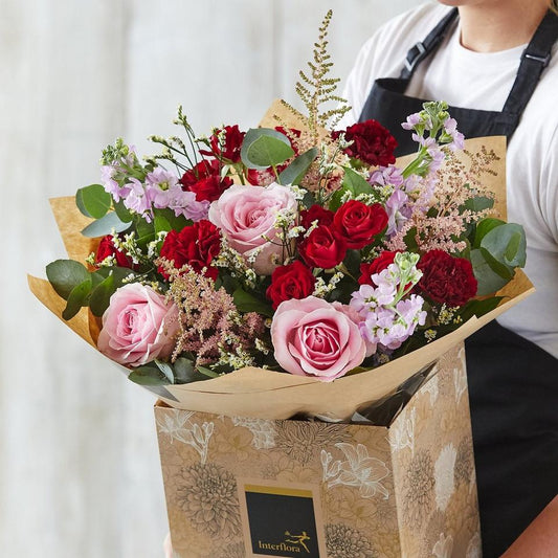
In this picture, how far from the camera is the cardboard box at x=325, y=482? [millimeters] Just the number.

958

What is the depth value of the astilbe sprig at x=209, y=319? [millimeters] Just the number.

892

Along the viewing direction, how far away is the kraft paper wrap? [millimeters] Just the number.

874

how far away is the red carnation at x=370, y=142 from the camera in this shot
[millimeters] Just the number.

996

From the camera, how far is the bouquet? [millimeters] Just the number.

927

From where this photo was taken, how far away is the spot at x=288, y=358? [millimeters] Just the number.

871

